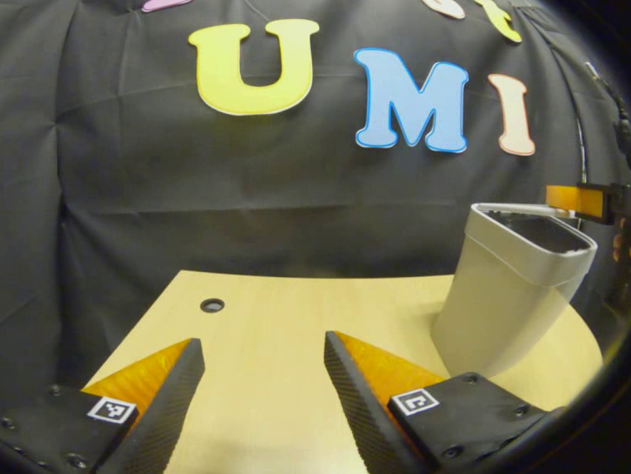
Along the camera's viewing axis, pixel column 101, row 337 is 84 centimetres out.
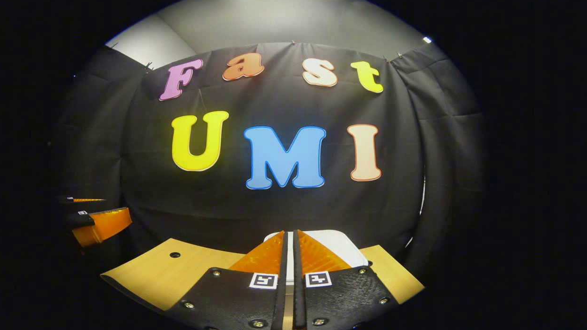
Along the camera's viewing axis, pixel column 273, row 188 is 63 centimetres out.
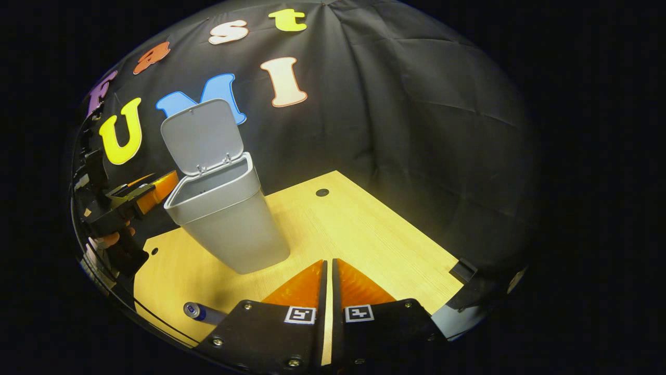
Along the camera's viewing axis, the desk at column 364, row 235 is 47 centimetres out.
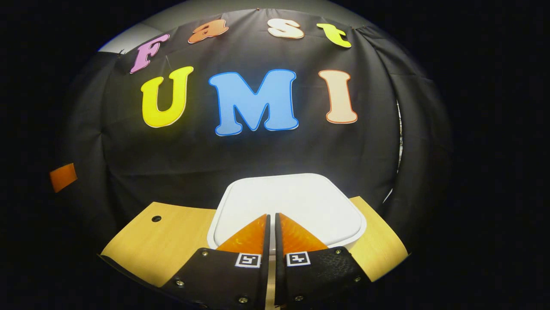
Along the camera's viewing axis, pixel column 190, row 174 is 54 centimetres out.
